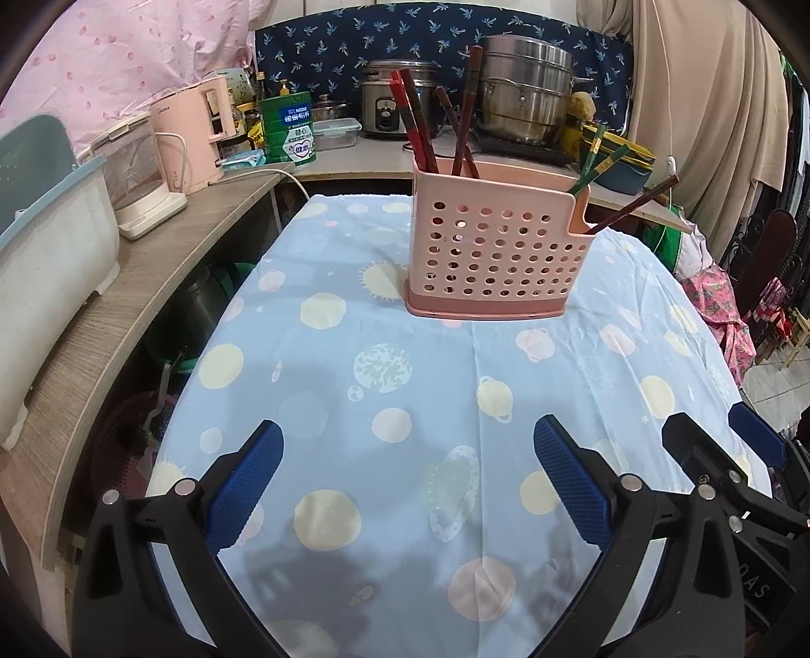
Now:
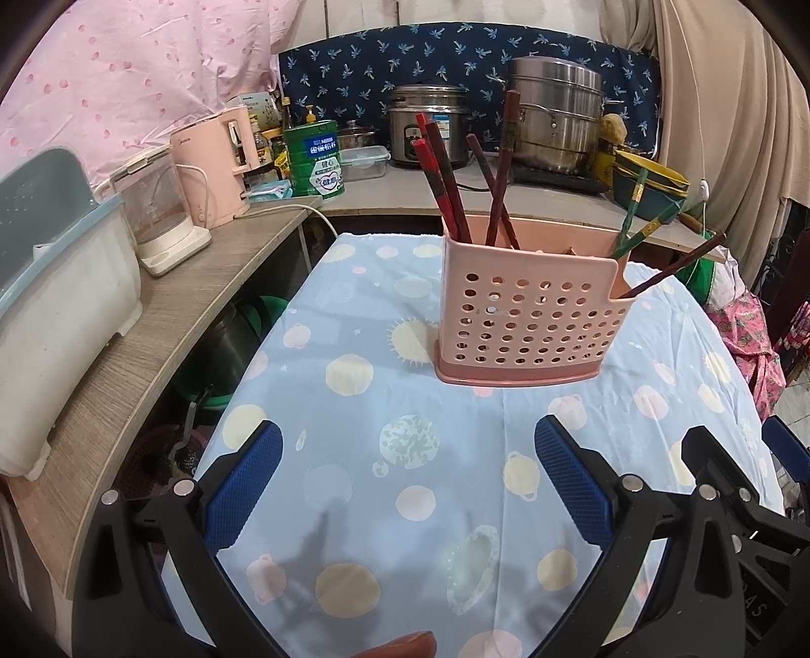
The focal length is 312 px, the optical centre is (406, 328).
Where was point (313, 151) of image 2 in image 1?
[287, 119]
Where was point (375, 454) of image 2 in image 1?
[350, 380]
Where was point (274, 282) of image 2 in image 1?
[246, 249]
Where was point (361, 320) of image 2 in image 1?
[333, 265]
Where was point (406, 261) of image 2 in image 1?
[376, 216]
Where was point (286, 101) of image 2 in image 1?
[261, 76]
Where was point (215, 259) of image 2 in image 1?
[191, 219]
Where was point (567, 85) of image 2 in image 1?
[537, 62]
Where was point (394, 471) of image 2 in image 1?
[368, 395]
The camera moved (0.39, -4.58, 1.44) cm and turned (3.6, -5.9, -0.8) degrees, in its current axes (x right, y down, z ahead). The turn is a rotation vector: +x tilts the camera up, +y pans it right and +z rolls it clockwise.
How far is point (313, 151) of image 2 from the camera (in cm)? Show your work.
Same point in image 1: (287, 119)
Lens distortion: too large to triangulate
Depth ≈ 58.5 cm
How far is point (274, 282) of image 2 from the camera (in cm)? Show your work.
Same point in image 1: (246, 249)
Lens distortion: too large to triangulate
Depth ≈ 74.0 cm
